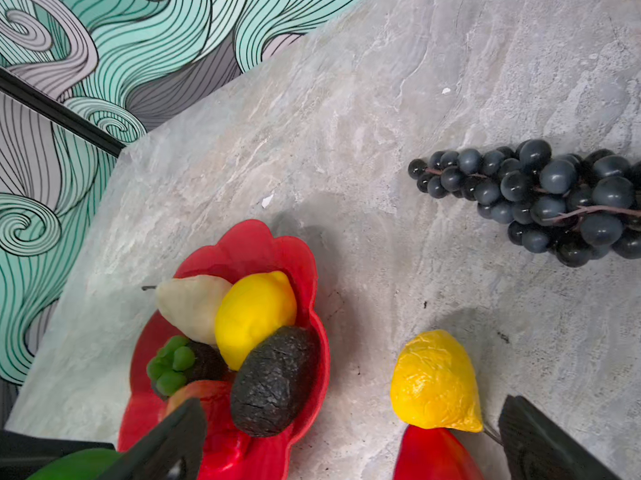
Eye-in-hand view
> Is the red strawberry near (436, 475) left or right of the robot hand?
right
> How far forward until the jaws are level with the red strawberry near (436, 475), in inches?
about 1.3 inches
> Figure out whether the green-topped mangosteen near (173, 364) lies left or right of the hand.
left
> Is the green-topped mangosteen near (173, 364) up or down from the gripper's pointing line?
down
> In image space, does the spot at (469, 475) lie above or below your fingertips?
below
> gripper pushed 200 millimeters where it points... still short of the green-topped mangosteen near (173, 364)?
no
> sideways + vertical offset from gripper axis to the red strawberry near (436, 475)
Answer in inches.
1.9 inches right; 3.8 inches down
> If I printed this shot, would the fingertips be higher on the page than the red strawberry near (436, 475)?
yes
